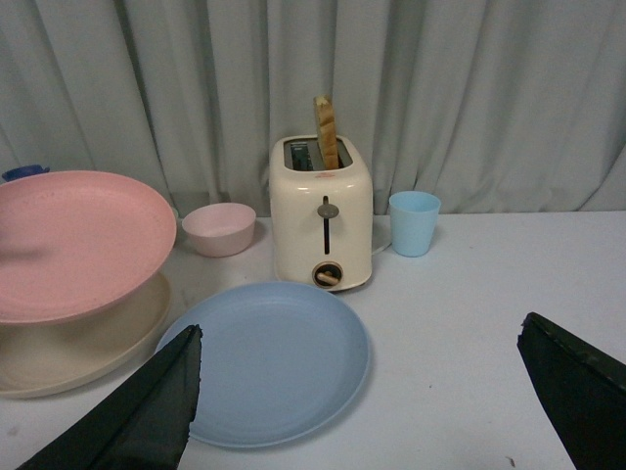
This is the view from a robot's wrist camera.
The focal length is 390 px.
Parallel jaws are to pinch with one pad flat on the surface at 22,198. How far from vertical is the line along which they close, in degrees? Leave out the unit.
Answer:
53
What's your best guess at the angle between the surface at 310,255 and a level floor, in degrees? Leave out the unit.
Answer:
86
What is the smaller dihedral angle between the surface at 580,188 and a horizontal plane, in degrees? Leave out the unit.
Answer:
79
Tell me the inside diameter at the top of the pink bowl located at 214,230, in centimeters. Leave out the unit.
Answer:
10.8
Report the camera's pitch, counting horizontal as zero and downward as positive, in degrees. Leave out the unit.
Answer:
30
